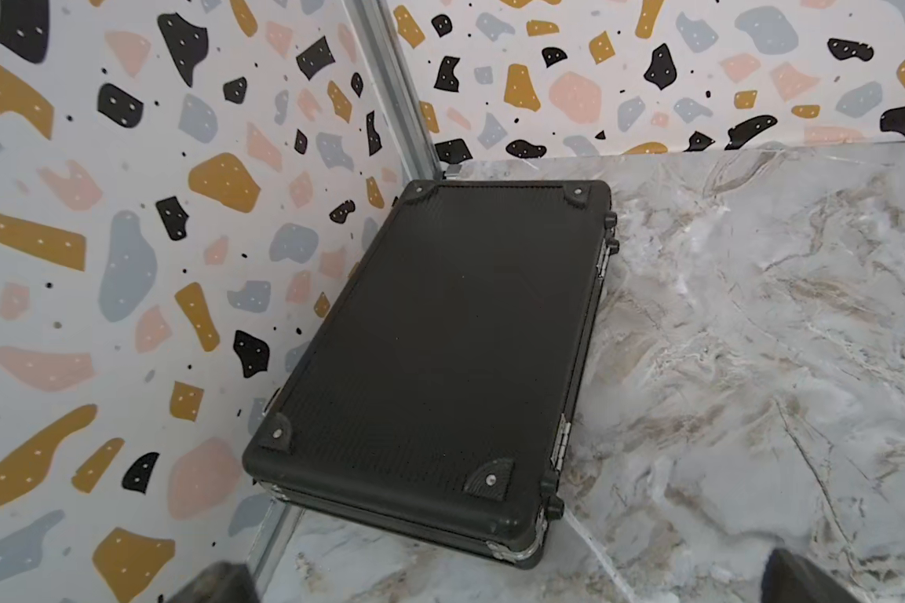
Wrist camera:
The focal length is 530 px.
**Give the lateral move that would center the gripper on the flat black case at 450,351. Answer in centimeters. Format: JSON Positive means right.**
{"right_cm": -4.2}

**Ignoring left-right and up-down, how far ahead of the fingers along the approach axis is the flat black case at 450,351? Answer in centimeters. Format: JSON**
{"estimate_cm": 25.3}

